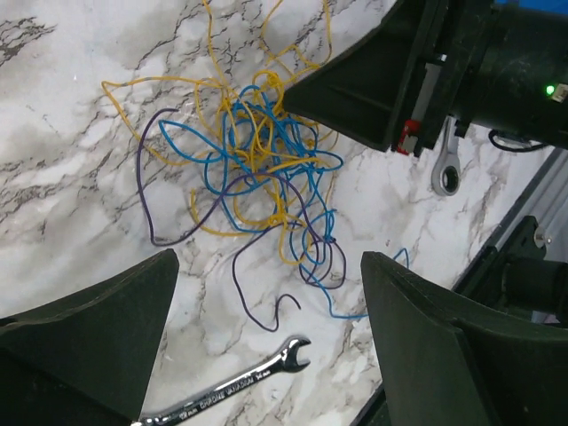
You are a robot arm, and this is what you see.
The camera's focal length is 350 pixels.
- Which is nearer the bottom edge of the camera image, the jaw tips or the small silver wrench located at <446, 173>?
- the jaw tips
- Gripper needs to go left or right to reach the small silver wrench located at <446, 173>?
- right
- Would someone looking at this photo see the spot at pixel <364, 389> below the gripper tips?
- yes
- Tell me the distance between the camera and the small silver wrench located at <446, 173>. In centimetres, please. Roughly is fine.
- about 38 cm
